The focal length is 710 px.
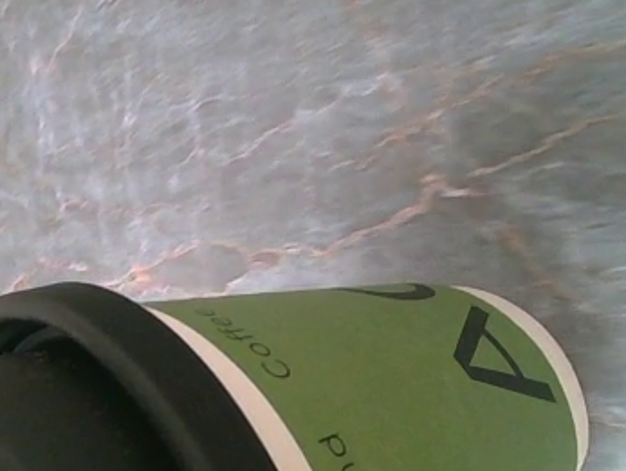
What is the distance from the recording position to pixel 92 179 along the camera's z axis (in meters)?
0.269

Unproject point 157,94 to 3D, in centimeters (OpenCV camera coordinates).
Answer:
(-5.3, -4.7, 23.9)

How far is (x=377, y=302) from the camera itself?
0.127 meters

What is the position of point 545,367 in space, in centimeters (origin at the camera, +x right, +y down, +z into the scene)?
(4.4, 2.6, 14.0)

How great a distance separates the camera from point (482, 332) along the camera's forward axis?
0.132 meters

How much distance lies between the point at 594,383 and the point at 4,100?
0.268 metres

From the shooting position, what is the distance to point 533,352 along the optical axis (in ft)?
0.459

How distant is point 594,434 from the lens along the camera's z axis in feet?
0.508

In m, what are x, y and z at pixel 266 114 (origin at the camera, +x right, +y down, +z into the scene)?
(-0.014, -0.035, 0.208)

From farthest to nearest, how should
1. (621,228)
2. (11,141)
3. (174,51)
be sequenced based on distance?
1. (11,141)
2. (174,51)
3. (621,228)

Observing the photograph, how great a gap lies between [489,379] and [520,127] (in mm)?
64

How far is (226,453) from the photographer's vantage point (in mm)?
72

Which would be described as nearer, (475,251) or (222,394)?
(222,394)

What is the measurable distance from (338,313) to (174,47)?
0.147 meters

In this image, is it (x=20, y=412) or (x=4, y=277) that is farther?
(x=4, y=277)

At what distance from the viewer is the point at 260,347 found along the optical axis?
0.297 feet

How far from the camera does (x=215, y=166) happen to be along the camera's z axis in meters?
0.223

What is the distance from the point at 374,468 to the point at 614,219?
88 millimetres

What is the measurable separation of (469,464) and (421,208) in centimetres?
8.4

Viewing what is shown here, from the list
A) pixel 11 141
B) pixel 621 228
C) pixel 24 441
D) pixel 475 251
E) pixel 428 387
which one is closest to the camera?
pixel 24 441

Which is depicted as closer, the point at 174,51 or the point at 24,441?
the point at 24,441

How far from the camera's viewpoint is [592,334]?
15.4cm
